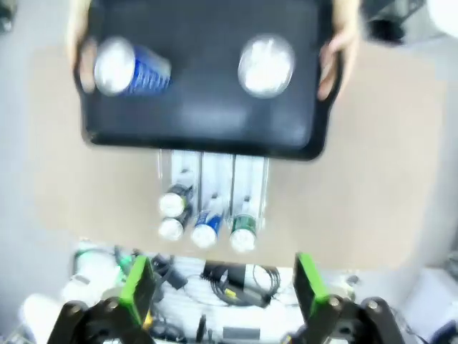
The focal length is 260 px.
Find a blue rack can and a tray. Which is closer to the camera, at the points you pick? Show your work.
Blue rack can: pixel (207, 226), depth ~ 49.6 cm
Tray: pixel (197, 48), depth ~ 40.2 cm
Comparison: 40.2 < 49.6
Answer: tray
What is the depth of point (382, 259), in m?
0.634
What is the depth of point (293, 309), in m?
0.843
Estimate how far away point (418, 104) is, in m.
0.512
